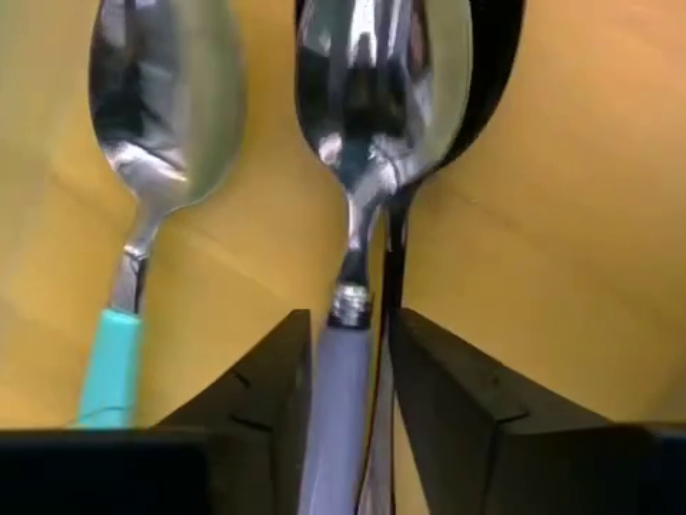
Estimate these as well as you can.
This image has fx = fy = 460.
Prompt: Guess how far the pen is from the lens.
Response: No pen in view.

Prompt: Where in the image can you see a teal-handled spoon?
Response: 147,158

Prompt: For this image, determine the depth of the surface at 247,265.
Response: About 0.121 meters.

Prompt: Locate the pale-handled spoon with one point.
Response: 353,170

